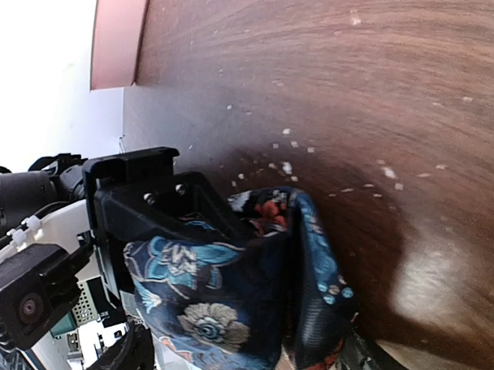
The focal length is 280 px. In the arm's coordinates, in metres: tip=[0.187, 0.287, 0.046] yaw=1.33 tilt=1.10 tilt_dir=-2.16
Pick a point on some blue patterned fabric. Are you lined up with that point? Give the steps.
Blue patterned fabric: at (222, 303)
Going straight down, the gripper lands at: (242, 340)
Gap right in the picture ≈ 0.003 m
Gap up in the picture ≈ 0.020 m
Picture right, in the arm's axes = (cos(yaw), sin(yaw)) = (cos(1.33), sin(1.33)) = (0.238, 0.971)
Picture up, in the arm's axes = (-sin(yaw), cos(yaw)) = (-0.971, 0.238)
Move = gap right × picture right + gap up × picture up = 0.003 × (0.238, 0.971) + 0.020 × (-0.971, 0.238) = (-0.019, 0.008) m
Target = tip + move = (0.187, 0.287) + (-0.019, 0.008) = (0.168, 0.295) m
Distance to move = √((-0.019)² + 0.008²) = 0.021 m
Lined up (within 0.02 m)? 0.021 ≥ 0.02, so no
